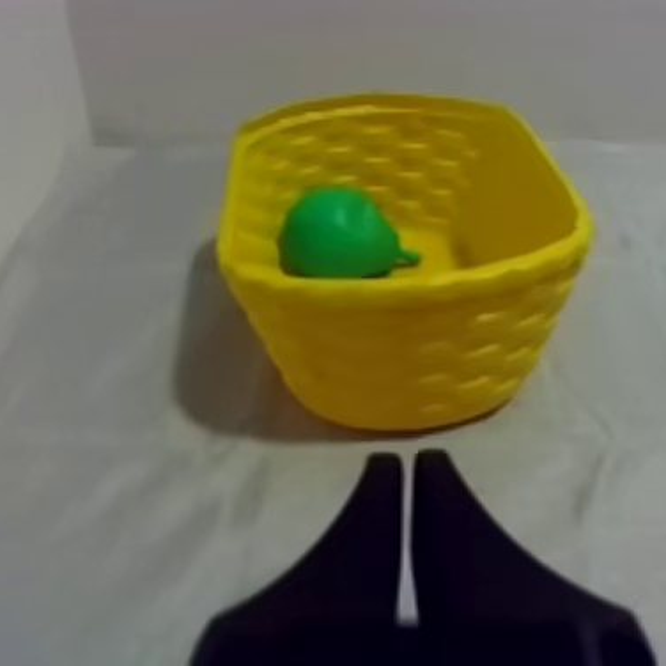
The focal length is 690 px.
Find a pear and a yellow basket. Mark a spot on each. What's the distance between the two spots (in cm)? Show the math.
Pear: at (340, 234), depth ≈ 41.4 cm
Yellow basket: at (397, 355), depth ≈ 32.7 cm
Gap across the image ≈ 7.8 cm
Depth gap = 41.4 - 32.7 = 8.7 cm
Total distance = √(gap across the image² + depth gap²) = √(7.8² + 8.7²) = 11.7 cm
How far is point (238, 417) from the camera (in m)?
0.392
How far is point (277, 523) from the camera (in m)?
0.334
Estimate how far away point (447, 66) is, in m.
0.634
